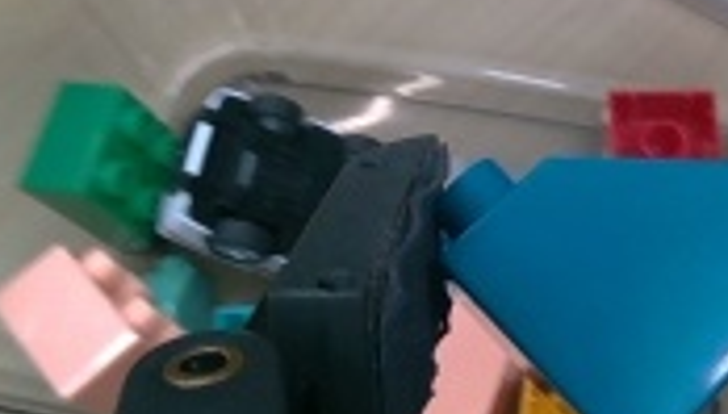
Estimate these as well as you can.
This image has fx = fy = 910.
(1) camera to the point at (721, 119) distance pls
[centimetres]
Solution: 27.7
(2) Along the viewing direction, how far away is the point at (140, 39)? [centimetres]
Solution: 29.5
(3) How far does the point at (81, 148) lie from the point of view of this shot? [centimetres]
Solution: 25.2
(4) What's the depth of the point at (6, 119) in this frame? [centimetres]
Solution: 25.2
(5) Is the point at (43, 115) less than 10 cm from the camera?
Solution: No
